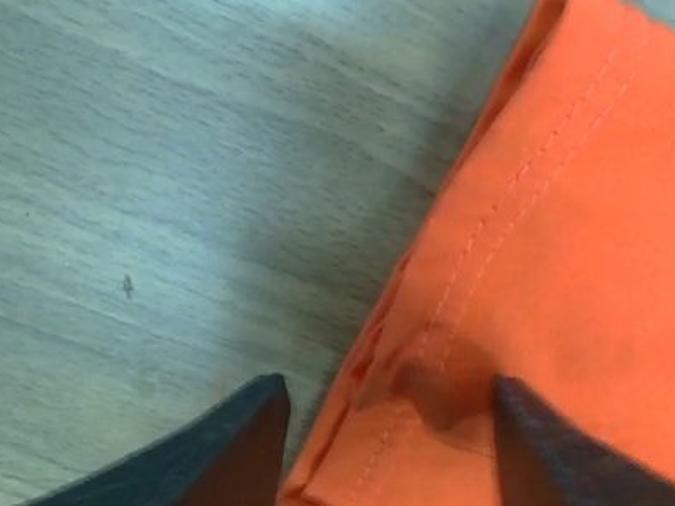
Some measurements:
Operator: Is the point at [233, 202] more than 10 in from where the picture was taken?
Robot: No
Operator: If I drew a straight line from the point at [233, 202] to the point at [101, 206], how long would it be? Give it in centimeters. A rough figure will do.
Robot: Straight line: 3 cm.
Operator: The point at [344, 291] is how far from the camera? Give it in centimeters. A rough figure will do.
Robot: That's 16 cm.
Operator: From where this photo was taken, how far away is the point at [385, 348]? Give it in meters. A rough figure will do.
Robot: Around 0.15 m.
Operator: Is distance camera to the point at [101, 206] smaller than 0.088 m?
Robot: No
